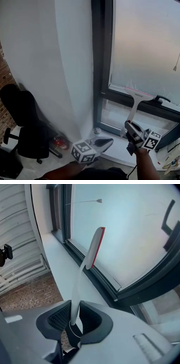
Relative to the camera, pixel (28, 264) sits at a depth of 106.5 centimetres.
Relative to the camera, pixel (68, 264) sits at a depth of 49.3 centimetres.
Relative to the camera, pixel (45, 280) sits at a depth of 130.5 centimetres.
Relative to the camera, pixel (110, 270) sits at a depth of 40.5 centimetres.
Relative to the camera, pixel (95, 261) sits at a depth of 45.9 centimetres.
